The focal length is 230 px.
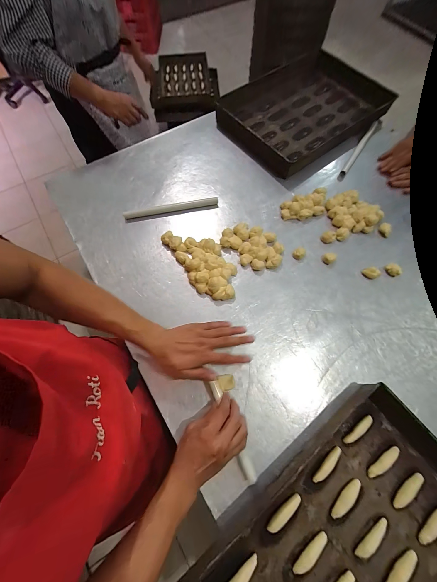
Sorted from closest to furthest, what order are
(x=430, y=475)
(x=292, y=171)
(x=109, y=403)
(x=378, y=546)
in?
(x=109, y=403) → (x=378, y=546) → (x=430, y=475) → (x=292, y=171)

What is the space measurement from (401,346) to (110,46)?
1359mm

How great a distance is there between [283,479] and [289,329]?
0.955 ft

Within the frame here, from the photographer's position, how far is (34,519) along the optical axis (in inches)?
6.76

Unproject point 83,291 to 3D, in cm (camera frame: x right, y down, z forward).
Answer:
(-22.5, 0.1, 38.3)

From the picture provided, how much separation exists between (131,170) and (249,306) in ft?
1.946

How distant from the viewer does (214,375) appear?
457 millimetres

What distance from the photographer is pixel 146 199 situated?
695mm

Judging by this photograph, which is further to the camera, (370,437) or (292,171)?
(292,171)

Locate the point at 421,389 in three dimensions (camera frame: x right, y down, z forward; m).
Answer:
(0.448, 0.218, 0.505)

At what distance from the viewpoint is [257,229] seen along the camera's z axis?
0.639m

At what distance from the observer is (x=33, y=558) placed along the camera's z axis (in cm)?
16.9

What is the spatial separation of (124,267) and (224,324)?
0.318 metres

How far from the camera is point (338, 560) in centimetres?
39.4

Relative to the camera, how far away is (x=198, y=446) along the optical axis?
0.388 metres

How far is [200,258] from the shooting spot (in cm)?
57.8

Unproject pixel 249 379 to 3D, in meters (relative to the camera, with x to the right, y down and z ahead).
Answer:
(0.070, 0.198, 0.510)

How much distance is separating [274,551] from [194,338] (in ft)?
1.290

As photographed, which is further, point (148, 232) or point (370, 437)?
point (148, 232)

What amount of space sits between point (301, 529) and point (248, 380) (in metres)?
0.262

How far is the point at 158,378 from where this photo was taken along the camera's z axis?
1.660ft

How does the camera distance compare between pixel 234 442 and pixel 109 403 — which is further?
pixel 234 442

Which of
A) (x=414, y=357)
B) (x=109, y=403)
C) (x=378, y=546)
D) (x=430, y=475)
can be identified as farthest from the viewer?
(x=414, y=357)
